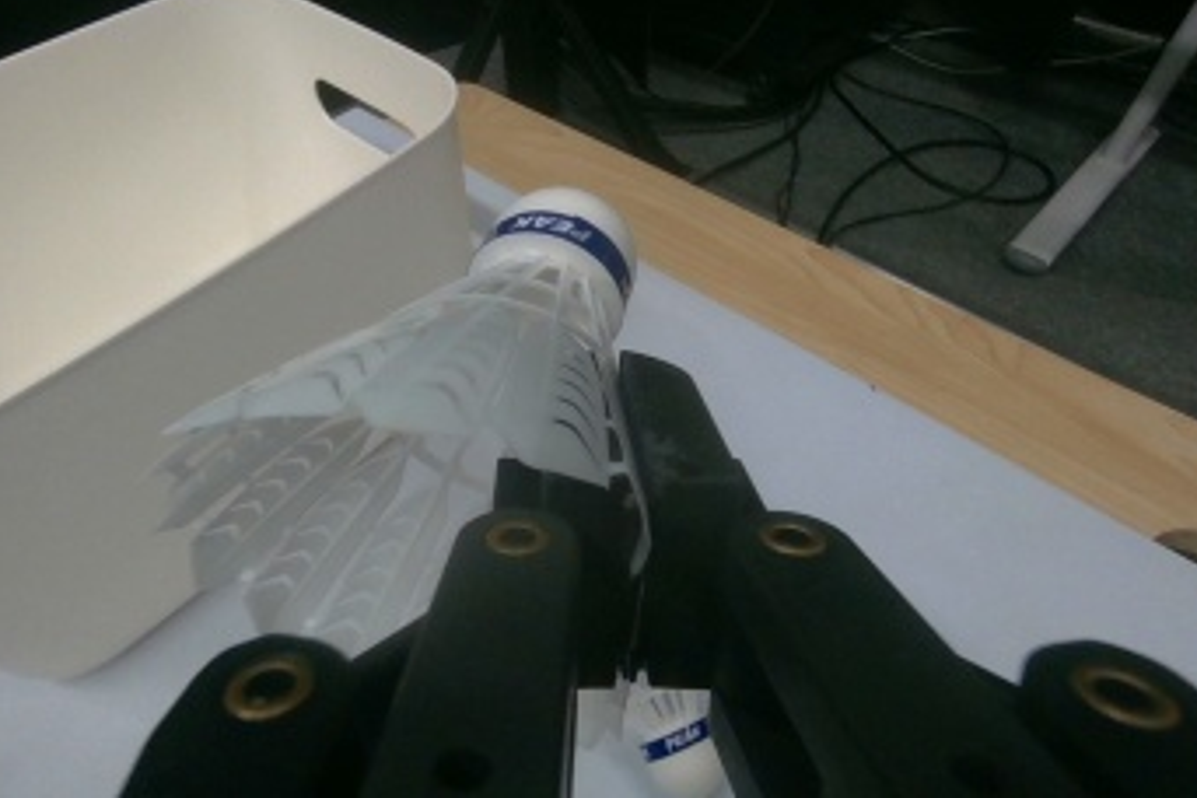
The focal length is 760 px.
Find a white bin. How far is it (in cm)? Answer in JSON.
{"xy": [106, 225], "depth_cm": 38.1}
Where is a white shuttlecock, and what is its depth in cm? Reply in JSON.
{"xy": [666, 719], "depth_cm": 25.2}
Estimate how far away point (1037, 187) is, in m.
1.427
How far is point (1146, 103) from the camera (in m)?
1.337
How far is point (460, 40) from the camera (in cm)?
154.9
